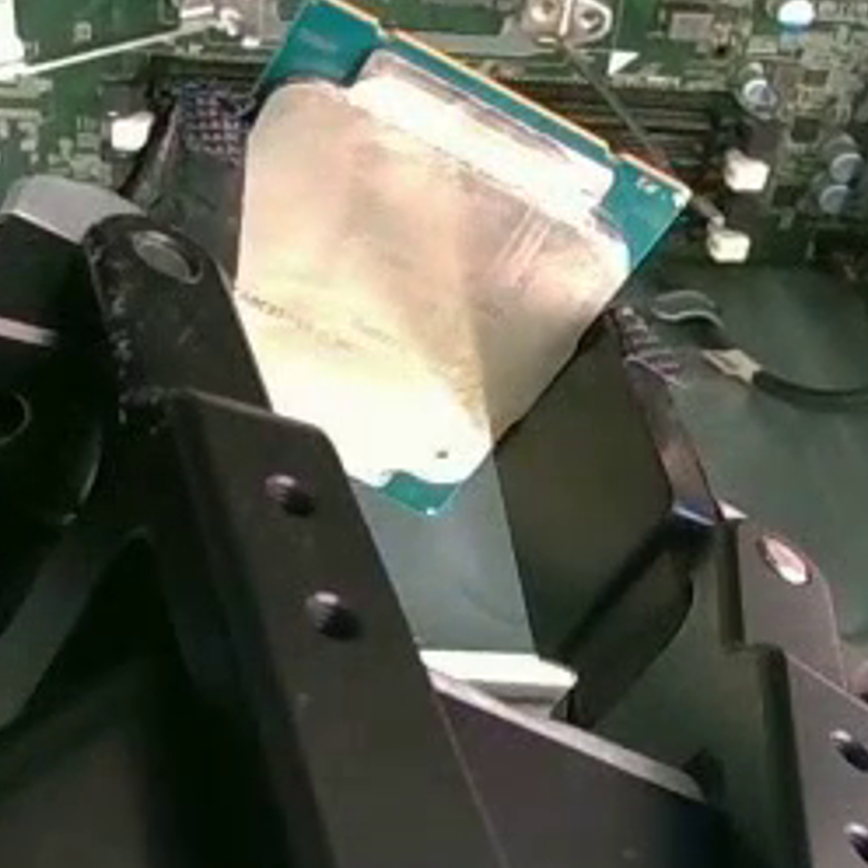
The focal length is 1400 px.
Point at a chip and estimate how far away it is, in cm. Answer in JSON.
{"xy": [404, 267], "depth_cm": 14.2}
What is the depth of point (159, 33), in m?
0.328
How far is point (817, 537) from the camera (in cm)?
28.2
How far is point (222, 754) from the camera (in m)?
0.073
